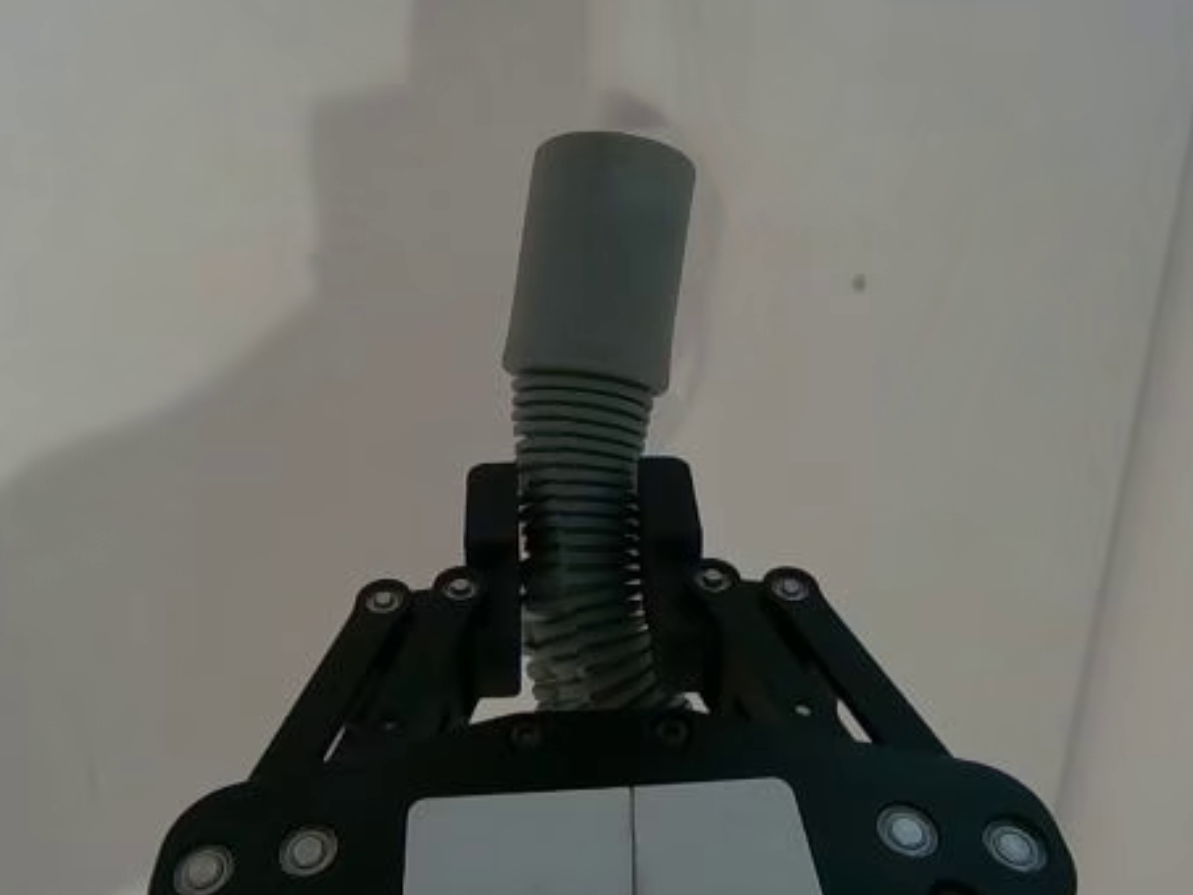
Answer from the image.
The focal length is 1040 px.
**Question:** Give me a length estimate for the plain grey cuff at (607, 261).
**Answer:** Approx. 1.6 inches

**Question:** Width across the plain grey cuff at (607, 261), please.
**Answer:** Approx. 1.1 inches

